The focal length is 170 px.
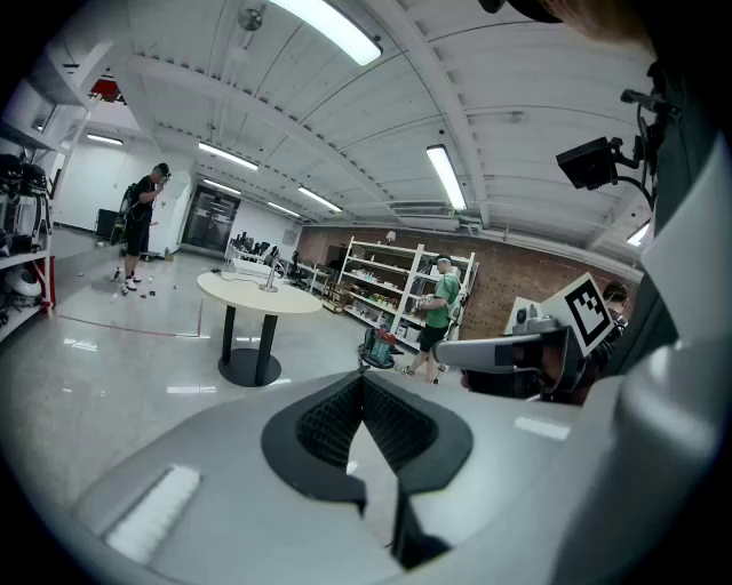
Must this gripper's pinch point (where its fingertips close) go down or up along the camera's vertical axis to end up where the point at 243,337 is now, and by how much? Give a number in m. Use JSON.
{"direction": "down", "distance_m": 0.522}

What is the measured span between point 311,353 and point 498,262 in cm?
363.6

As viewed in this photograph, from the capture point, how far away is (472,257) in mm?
2646

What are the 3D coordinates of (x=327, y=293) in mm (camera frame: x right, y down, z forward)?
(-942, 110, 4763)

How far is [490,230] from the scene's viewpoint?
2.745m

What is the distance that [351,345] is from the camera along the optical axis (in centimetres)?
274.5

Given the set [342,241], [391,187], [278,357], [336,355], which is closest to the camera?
[278,357]

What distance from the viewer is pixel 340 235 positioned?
5481mm

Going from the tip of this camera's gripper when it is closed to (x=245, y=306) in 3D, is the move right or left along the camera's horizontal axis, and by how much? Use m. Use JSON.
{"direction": "left", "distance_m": 0.681}

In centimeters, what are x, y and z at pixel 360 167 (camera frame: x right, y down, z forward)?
(-0.7, -209.6, 260.0)

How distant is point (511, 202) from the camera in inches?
73.20

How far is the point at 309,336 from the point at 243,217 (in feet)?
15.207

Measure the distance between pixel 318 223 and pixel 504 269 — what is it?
5.650 metres

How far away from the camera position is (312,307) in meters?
1.337

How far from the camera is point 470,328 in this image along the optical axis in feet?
9.828

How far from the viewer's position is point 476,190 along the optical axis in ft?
6.458

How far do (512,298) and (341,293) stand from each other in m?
3.774

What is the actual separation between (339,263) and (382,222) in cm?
172.0

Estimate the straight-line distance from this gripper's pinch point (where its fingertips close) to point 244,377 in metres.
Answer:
1.649

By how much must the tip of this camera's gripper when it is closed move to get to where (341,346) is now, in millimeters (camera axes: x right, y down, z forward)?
(-317, 844, 2475)

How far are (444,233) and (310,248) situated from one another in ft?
14.582

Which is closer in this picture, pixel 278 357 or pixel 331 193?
pixel 278 357

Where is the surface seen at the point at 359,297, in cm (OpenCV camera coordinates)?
(-3.9, 20.0, 403.1)

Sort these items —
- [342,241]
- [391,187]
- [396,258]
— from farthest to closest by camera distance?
1. [342,241]
2. [396,258]
3. [391,187]

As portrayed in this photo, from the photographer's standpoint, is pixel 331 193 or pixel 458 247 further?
pixel 331 193

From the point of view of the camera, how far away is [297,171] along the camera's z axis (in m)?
3.283
